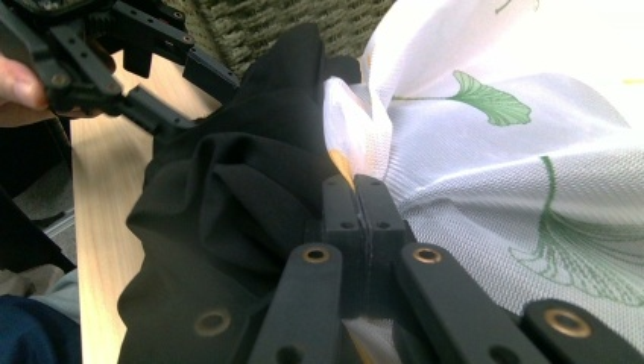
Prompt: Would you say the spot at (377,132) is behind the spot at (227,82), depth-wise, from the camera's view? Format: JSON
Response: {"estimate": false}

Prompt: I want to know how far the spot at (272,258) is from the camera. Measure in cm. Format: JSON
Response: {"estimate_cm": 12.7}

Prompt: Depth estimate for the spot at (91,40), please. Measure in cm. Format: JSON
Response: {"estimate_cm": 20.5}

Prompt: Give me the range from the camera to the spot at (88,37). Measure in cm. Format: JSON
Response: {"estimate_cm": 20.1}

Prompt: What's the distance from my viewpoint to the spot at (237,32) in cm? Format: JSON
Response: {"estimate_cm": 24.4}

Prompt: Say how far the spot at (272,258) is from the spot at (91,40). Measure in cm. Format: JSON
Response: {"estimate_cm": 18.9}

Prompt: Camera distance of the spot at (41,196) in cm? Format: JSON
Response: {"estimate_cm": 124.3}

